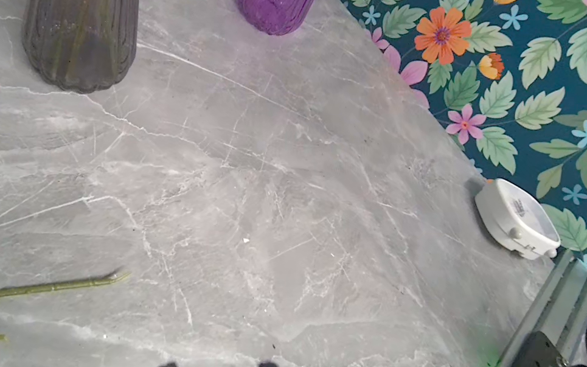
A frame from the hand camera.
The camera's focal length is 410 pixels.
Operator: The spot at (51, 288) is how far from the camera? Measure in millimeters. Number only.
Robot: 267
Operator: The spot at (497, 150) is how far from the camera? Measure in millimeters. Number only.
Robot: 758
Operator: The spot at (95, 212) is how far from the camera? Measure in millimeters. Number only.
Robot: 318
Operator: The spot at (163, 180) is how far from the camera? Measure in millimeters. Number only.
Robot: 371
